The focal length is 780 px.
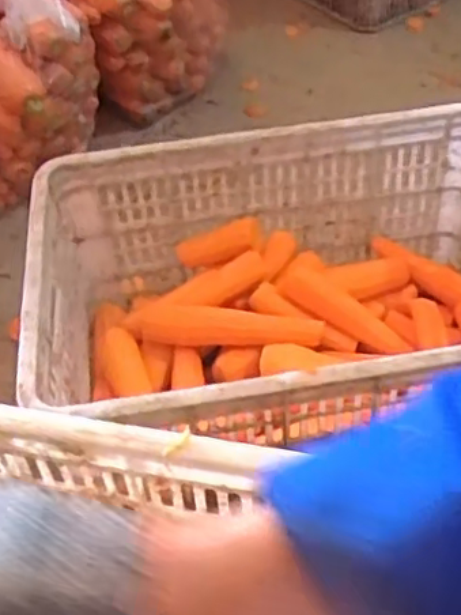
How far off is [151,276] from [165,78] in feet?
1.604

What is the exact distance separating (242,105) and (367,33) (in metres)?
0.341

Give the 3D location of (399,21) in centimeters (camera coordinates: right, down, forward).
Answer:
(35.7, -60.5, 160.9)

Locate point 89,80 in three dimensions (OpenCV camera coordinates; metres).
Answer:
(-0.240, -0.384, 1.313)

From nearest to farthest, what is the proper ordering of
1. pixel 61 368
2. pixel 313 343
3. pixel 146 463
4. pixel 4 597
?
pixel 4 597 < pixel 146 463 < pixel 61 368 < pixel 313 343

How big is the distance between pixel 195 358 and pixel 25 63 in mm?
517

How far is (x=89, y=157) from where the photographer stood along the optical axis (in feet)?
2.912

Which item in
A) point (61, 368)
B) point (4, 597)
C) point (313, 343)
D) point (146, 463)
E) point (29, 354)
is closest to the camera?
point (4, 597)

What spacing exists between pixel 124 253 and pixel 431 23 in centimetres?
96.8

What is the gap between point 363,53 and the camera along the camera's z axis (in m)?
1.515

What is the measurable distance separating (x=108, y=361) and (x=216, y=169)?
0.258 meters

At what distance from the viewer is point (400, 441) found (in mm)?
288

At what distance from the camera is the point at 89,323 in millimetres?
933

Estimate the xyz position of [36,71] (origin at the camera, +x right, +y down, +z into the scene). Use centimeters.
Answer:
(-28.0, -34.0, 111.6)

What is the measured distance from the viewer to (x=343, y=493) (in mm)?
276

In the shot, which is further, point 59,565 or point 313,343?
point 313,343

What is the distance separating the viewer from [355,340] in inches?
35.47

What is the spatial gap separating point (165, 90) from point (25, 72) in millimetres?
335

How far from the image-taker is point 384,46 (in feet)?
4.997

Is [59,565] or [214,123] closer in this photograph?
[59,565]

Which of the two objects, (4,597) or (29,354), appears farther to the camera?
(29,354)

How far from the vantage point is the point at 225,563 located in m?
0.268

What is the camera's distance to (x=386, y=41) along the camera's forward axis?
153.7 centimetres
